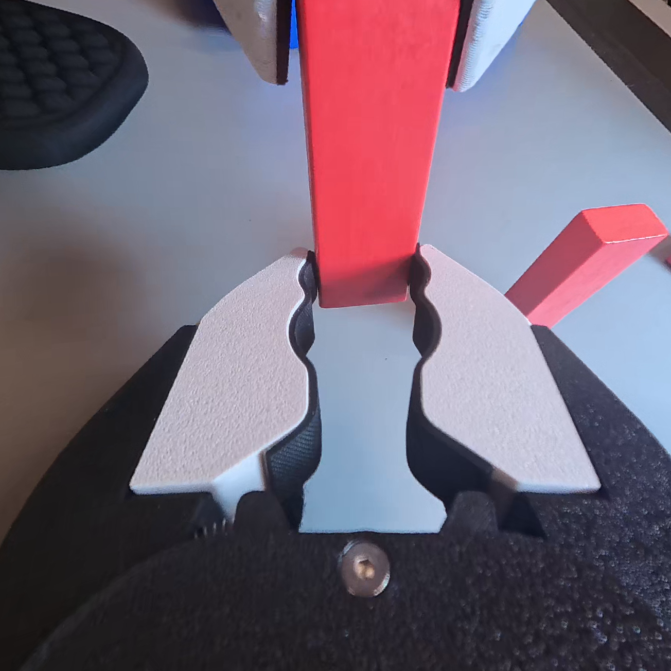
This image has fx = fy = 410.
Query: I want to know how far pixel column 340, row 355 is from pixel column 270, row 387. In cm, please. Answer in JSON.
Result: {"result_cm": 11.3}
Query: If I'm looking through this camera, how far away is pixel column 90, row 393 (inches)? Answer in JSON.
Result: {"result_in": 6.9}
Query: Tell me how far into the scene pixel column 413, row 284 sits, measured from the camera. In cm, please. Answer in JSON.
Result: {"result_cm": 12.4}
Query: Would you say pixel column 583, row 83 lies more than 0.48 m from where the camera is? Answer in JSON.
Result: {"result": false}
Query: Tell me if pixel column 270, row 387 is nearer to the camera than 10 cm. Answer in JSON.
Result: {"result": true}
